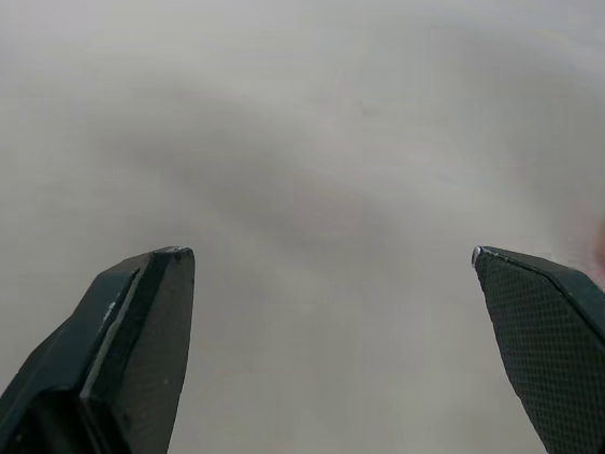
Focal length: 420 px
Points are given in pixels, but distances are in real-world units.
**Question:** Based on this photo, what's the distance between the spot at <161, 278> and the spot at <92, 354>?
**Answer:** roughly 1.9 centimetres

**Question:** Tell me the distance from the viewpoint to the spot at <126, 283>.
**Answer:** roughly 7.1 centimetres

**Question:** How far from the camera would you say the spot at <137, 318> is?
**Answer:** roughly 6.4 centimetres

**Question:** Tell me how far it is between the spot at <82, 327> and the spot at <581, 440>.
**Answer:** roughly 7.7 centimetres

